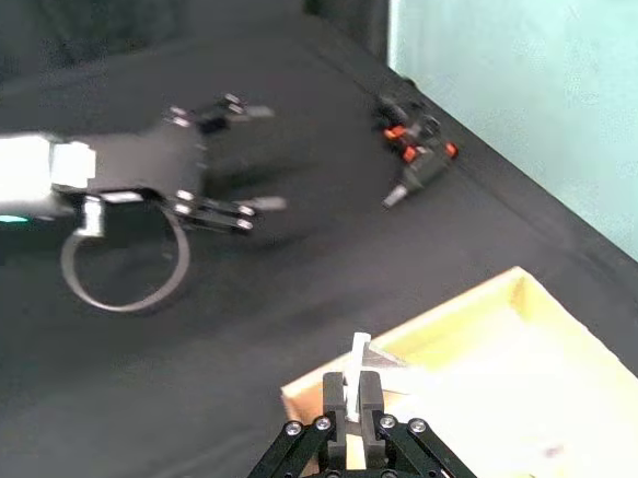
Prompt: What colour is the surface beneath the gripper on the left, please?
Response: Dark grey or black

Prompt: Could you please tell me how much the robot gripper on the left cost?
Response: Sorry, the photo can't tell us that.

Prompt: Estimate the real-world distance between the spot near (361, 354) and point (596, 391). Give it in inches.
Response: About 9.4 inches apart.

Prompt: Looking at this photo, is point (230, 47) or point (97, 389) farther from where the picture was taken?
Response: Point (230, 47), it's more distant.

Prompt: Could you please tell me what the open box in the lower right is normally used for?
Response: Holding or storing things

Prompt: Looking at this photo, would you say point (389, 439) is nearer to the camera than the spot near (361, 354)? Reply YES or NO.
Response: YES

